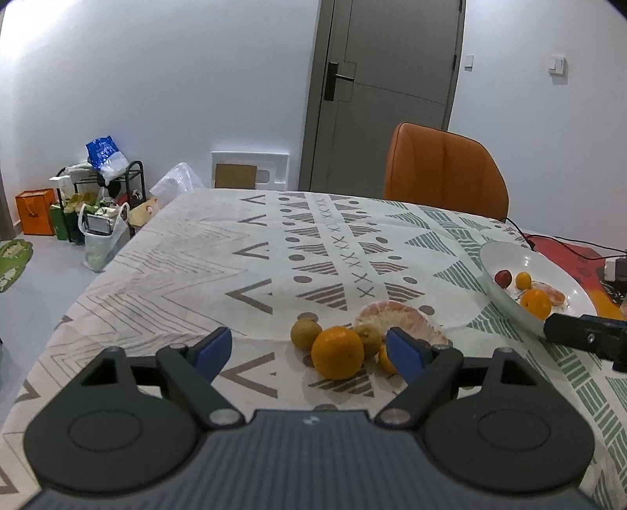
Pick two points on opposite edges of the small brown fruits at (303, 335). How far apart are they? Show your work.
Actual size ≈ 2.5 cm
Edges: (296, 347), (312, 320)
Apparent size = √((312 - 296)² + (347 - 320)²) = 31 px
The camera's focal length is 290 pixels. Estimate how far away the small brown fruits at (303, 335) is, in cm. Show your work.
Distance = focal length · actual size / apparent size = 290 · 2.5 / 31 = 23.4 cm
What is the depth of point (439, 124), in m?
1.559
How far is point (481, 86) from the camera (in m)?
1.175
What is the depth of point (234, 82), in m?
1.360
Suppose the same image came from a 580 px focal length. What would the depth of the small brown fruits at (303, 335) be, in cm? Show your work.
Distance = focal length · actual size / apparent size = 580 · 2.5 / 31 = 46.8 cm
